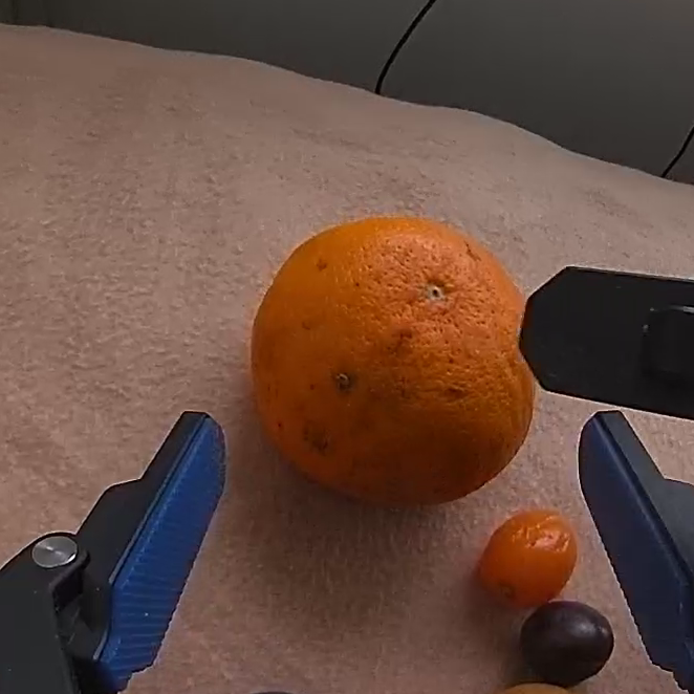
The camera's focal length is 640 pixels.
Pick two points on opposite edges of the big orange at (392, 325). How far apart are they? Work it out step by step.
Actual size ≈ 6.8 cm
Endpoints: (392, 217), (392, 504)
Size in the image = 504 − 217 = 287 px
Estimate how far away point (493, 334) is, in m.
0.144
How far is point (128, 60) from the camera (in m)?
0.235
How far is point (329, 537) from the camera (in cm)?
15.1
